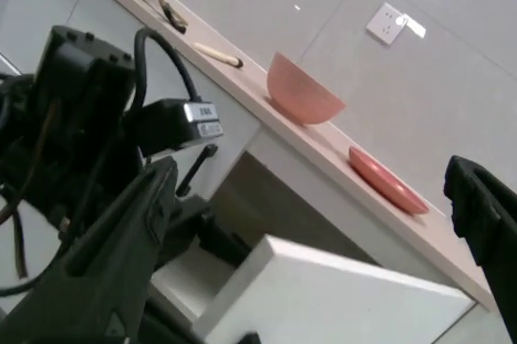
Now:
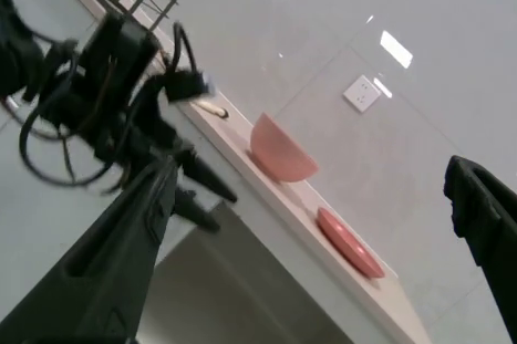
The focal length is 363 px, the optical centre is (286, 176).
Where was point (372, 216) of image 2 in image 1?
[411, 155]
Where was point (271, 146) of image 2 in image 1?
[292, 89]
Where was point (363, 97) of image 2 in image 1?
[389, 28]
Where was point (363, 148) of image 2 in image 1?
[395, 84]
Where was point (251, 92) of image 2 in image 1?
[269, 41]
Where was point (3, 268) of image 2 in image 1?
[52, 243]
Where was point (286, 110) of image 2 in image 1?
[307, 55]
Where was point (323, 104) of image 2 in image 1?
[346, 42]
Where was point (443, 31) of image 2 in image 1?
out of view
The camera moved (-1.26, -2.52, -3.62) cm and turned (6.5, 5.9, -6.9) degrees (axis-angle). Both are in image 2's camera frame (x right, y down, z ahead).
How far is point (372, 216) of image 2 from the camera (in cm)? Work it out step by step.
In image 1: (411, 155)
Lens distortion: small
With the camera's turn undone = (411, 155) rotated by (-6.5, -5.9, 6.9) degrees = (370, 209)
Parallax in y = 209 - 216 = -7 px, too small to triangulate
Depth ~ 110.0 cm
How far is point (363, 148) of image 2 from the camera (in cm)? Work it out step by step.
In image 1: (395, 84)
Lens distortion: small
With the camera's turn undone = (395, 84) rotated by (-6.5, -5.9, 6.9) degrees = (361, 139)
Parallax in y = 139 - 148 = -9 px, too small to triangulate
Depth ~ 111.3 cm
